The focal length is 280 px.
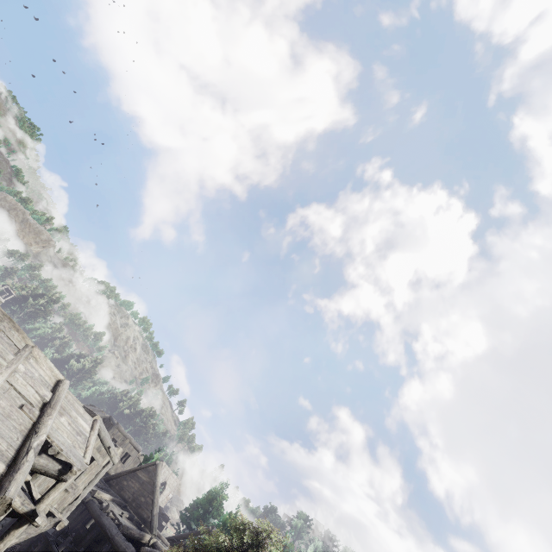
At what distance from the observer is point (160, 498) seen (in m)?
45.7

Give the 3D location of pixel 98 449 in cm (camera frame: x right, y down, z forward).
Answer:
(-845, 828, 1316)

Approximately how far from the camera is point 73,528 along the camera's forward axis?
62.1ft

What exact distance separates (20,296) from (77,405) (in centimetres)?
8471

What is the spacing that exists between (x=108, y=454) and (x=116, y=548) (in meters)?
5.92

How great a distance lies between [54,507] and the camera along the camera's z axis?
479 inches

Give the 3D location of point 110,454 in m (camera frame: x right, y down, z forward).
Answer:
(-8.06, 8.73, 13.46)

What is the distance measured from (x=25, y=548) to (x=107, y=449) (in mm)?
14329

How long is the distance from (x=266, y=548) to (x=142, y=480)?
11.5m

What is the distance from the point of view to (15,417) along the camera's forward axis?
8.99 meters

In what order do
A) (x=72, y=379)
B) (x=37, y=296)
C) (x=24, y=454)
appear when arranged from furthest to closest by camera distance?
(x=37, y=296) > (x=72, y=379) > (x=24, y=454)

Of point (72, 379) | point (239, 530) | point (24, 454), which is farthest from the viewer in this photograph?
point (72, 379)

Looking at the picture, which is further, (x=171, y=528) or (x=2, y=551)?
(x=171, y=528)

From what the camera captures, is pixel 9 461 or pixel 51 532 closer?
pixel 9 461

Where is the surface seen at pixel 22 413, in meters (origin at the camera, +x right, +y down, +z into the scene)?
(-8.56, 4.65, 9.33)

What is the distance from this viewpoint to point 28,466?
796cm

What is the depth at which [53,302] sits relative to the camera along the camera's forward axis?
71.9 m

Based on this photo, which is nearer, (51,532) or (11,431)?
(11,431)

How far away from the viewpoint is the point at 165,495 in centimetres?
4628

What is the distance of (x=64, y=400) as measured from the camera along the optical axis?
11781mm

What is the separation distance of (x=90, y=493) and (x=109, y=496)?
1213mm

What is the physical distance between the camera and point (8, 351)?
10305 mm

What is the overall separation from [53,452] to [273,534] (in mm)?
11333
